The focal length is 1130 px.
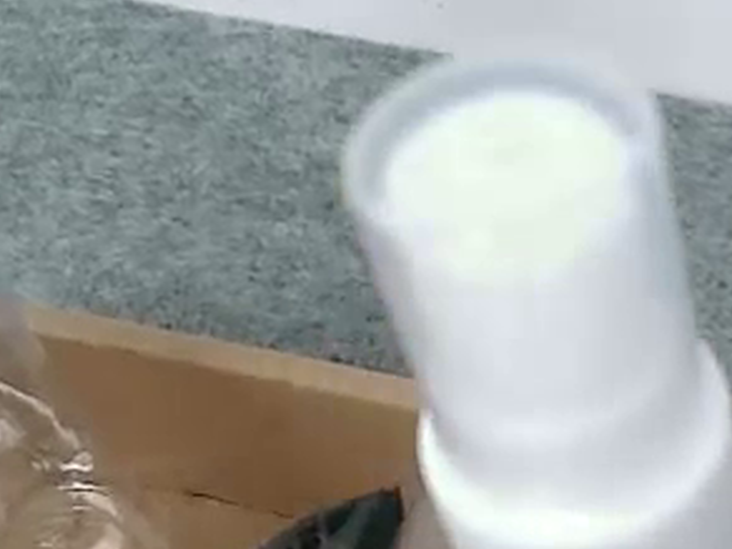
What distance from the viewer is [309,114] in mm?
262

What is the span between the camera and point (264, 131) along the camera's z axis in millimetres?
260

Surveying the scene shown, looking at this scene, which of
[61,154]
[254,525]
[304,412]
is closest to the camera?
[304,412]

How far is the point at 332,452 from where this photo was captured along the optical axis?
0.18 metres

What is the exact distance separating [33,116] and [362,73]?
0.240 ft

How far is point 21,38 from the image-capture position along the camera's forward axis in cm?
28.7

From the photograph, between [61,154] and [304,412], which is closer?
[304,412]

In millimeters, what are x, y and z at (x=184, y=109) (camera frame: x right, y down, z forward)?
(-40, -37, 267)

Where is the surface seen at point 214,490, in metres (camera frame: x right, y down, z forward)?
(-0.026, 0.038, 0.202)

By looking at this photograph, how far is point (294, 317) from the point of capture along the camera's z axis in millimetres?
231

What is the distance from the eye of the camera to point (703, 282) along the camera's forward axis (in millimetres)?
221

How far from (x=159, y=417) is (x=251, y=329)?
4.6 centimetres

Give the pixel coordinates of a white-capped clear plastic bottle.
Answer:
[560,389]

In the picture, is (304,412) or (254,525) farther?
(254,525)

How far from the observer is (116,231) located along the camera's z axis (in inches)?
9.82

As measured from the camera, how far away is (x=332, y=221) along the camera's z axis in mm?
243

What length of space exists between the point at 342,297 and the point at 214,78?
7.0cm

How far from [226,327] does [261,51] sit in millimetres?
76
